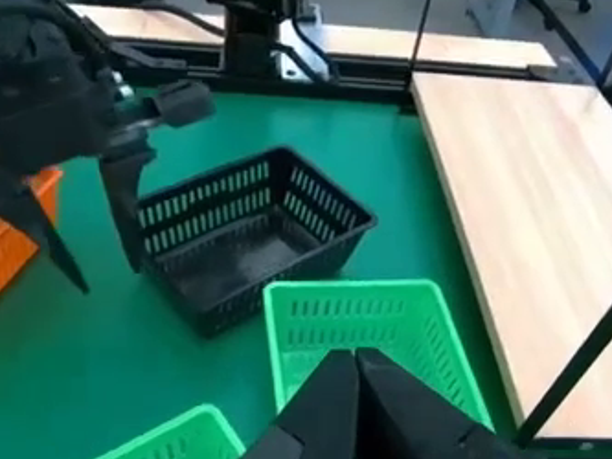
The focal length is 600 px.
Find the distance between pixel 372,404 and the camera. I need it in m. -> That's 0.083 m.
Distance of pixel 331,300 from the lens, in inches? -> It's 14.5 in away.
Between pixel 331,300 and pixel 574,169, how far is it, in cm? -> Somewhere around 27.0 cm.
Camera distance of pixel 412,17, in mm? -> Looks like 2923 mm.
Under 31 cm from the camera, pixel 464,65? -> No.
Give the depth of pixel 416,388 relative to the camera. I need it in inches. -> Its depth is about 3.4 in.
